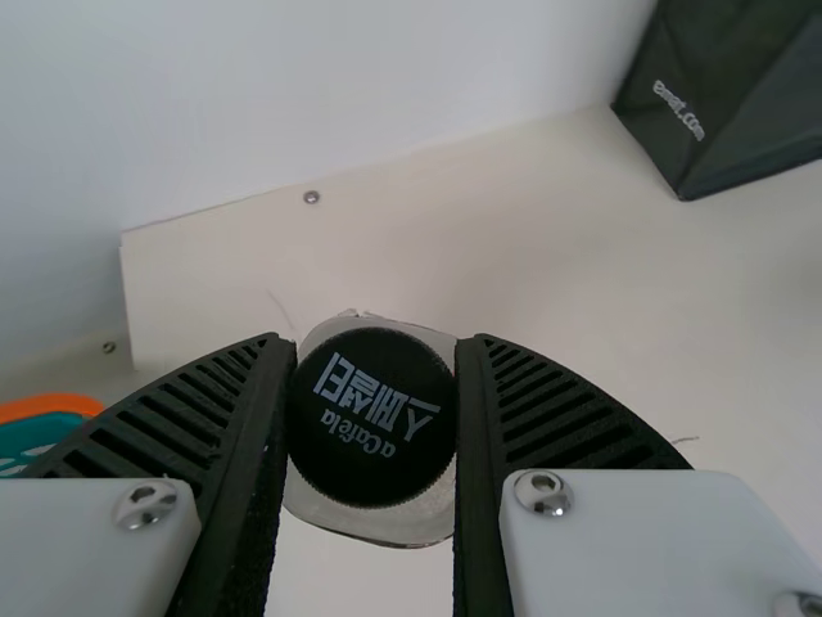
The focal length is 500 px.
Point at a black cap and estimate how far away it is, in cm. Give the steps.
Pixel: (373, 397)
Edge pixels: (371, 328), (371, 507)
Size in pixels = 507 - 328 = 179 px
True size ~ 3.8 cm
Distance from the camera = focal length * true size / size in pixels = 500 * 3.8 / 179 = 10.6 cm
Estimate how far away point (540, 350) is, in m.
0.392
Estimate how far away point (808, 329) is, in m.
0.400
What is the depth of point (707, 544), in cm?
6.0
